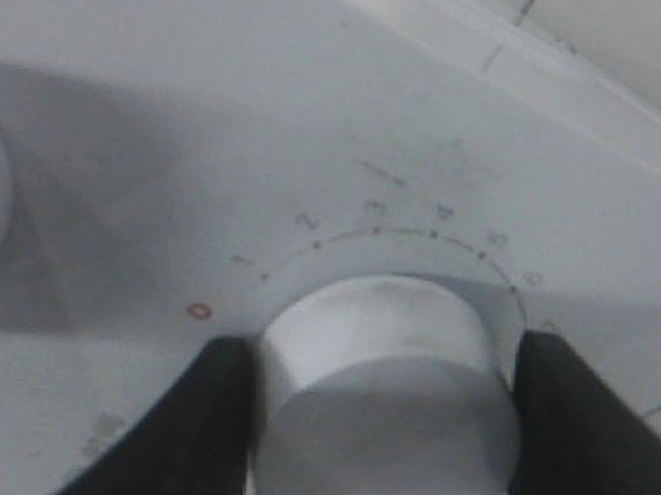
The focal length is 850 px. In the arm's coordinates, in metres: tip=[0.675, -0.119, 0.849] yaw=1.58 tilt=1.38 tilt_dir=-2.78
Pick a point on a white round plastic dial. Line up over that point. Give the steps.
White round plastic dial: at (388, 429)
Spot straight below the gripper: (374, 404)
Gap right in the picture: about 0.009 m
Gap up in the picture: about -0.009 m
Picture right, in the arm's axes = (cos(yaw), sin(yaw)) = (cos(1.58), sin(1.58)) = (-0.009, 1.000)
Picture up, in the arm's axes = (-sin(yaw), cos(yaw)) = (-1.000, -0.009)
Move = gap right * picture right + gap up * picture up = 0.009 * (-0.009, 1.000) + (-0.009) * (-1.000, -0.009) = (0.009, 0.009) m
New position = tip + move = (0.675, -0.119) + (0.009, 0.009) = (0.684, -0.110) m
Length of the move = sqrt(0.009^2 + 0.009^2) = 0.013 m
Lined up before the move (within 0.02 m)? 0.013 < 0.02, so yes
